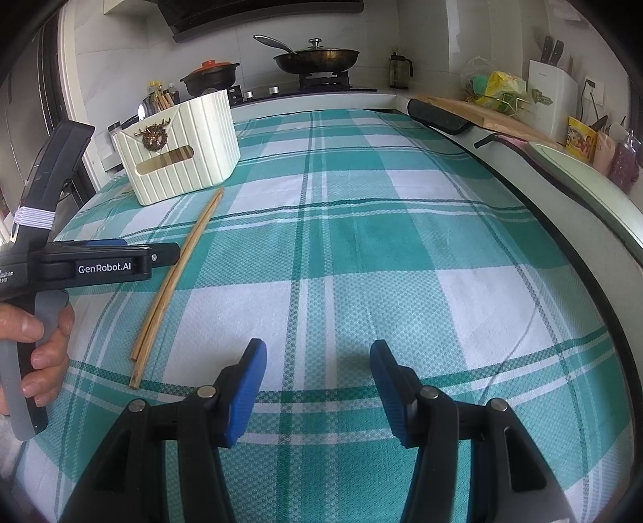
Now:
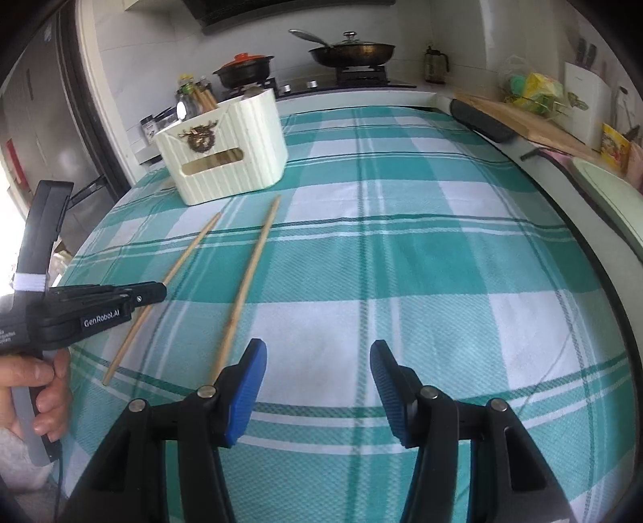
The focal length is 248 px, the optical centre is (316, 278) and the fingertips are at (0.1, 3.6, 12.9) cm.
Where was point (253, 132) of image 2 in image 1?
[203, 130]
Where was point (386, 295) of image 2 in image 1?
[320, 274]
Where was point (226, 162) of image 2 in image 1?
[178, 160]
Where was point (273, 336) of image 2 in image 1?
[204, 319]
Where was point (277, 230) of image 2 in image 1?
[219, 221]
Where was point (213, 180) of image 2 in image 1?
[165, 179]
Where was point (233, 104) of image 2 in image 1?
[186, 103]
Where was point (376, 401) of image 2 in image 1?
[305, 385]
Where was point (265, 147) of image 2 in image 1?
[213, 144]
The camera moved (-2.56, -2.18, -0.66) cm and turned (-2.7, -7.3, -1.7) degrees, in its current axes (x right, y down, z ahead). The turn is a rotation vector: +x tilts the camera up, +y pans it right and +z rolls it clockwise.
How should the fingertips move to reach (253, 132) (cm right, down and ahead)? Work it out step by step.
In image 1: (203, 130)
Lens distortion: too large to triangulate
Estimated depth ≈ 24.6 cm
Right of the camera ≈ -7.4 cm
Down from the camera ≈ -17.0 cm
From the fingertips = (right, down, depth) - fingertips = (-7.4, -17.0, 24.6) - (0.1, 3.6, 12.9) = (-7.5, -20.6, 11.7) cm
Between the fingers? no
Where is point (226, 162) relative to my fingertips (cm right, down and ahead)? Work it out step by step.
In image 1: (178, 160)
Lens distortion: too large to triangulate
Estimated depth ≈ 27.2 cm
Right of the camera ≈ -11.3 cm
Down from the camera ≈ -14.6 cm
From the fingertips = (right, down, depth) - fingertips = (-11.3, -14.6, 27.2) - (0.1, 3.6, 12.9) = (-11.4, -18.2, 14.3) cm
Between the fingers? no
